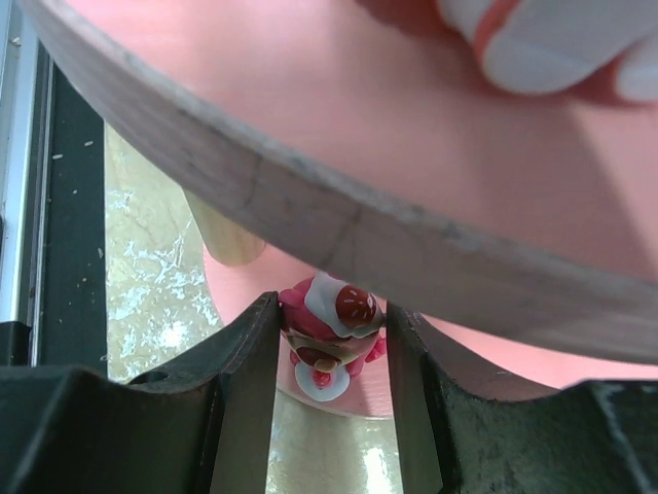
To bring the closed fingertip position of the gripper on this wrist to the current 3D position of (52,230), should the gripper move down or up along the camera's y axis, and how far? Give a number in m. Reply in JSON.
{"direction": "up", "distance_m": 0.032}

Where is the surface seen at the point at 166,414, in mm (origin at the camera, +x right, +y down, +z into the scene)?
(-20, 19, 46)

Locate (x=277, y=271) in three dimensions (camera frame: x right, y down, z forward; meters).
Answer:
(-0.029, 0.009, 0.199)

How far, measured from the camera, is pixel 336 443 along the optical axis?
19.6cm

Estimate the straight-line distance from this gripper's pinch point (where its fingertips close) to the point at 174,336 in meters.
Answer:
0.105

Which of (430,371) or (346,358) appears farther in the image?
(346,358)

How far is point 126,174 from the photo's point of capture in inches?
9.68

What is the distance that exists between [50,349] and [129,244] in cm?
6.7

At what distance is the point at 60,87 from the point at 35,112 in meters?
0.034

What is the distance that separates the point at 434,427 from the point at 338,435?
0.505 ft

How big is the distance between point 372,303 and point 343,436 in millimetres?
100

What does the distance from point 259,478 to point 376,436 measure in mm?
129

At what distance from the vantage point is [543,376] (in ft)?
0.633

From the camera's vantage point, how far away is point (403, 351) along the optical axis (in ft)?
0.297

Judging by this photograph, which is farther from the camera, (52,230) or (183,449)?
(52,230)

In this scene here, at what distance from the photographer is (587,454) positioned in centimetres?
3.0

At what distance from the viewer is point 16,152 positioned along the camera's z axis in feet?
0.796

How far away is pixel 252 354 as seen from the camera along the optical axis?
88mm

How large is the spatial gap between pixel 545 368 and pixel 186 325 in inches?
7.15

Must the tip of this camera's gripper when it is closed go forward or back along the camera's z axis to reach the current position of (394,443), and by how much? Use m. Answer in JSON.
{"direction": "back", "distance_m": 0.052}

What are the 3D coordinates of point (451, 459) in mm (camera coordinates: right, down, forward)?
(17, 31, 60)

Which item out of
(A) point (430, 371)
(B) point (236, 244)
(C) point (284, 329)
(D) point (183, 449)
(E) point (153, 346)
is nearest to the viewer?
(D) point (183, 449)

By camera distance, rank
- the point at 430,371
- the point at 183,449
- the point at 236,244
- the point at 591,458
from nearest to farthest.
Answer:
the point at 591,458 → the point at 183,449 → the point at 430,371 → the point at 236,244

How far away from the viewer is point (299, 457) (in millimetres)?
192

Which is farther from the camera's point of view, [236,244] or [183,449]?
[236,244]

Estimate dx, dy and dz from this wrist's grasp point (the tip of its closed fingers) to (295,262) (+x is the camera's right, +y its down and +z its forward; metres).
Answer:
(-0.019, -0.013, 0.052)

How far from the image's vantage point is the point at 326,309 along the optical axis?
0.131 meters
